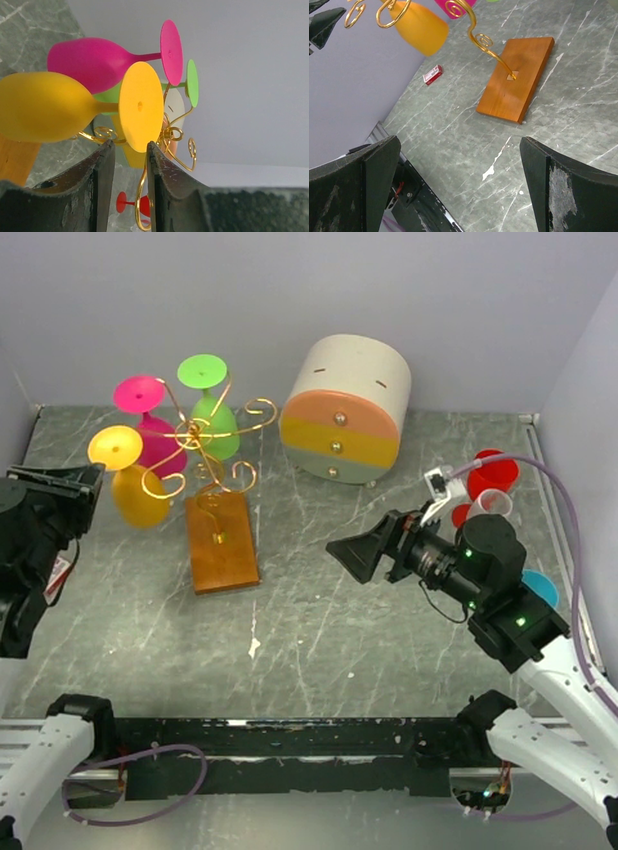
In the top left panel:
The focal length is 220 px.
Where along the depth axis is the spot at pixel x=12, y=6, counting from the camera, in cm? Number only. 42.9
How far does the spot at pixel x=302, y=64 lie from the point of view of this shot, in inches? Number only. 23.1
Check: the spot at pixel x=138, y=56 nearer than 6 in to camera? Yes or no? No.
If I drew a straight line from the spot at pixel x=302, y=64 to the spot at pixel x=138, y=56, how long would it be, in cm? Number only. 51.0
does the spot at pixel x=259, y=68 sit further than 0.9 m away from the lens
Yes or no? No.
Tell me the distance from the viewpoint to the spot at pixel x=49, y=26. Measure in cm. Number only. 51.8
